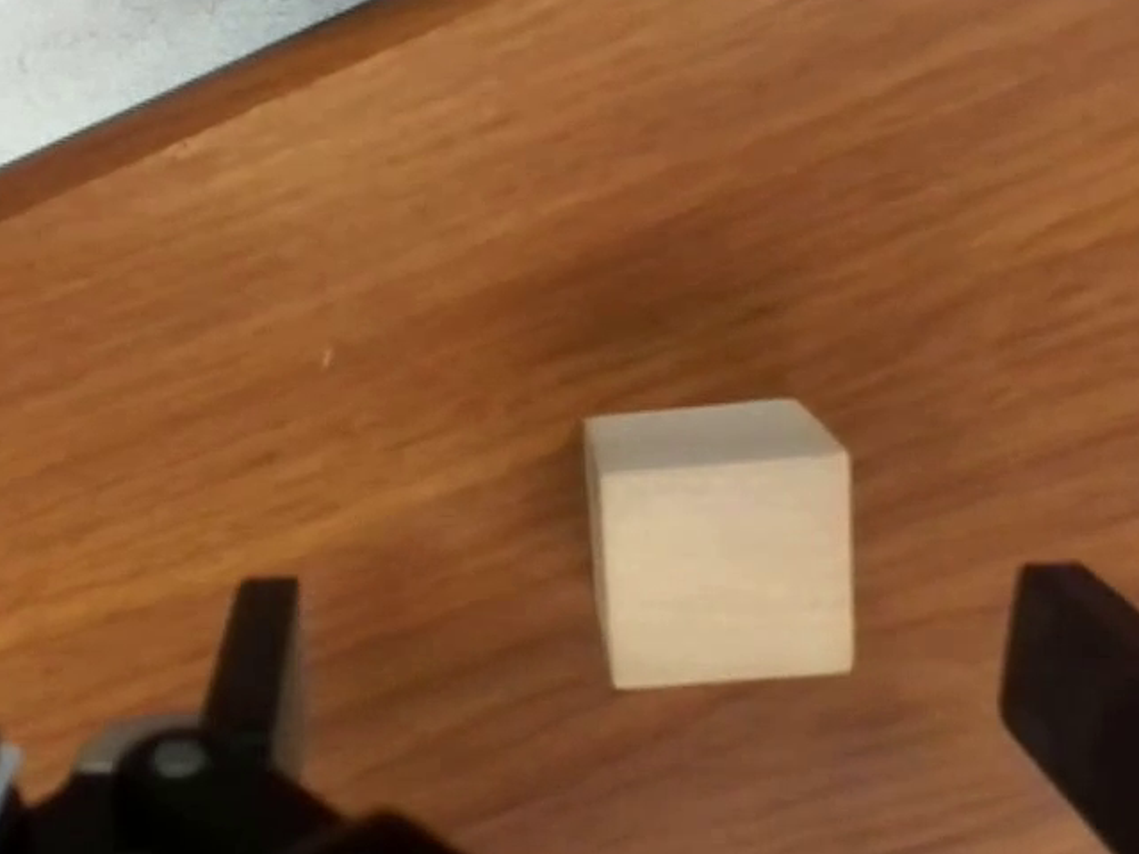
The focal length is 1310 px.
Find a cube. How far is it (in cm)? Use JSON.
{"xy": [713, 478], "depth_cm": 15.2}
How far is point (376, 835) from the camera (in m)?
0.096
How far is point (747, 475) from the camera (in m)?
0.152
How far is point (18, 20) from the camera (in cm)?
89.4
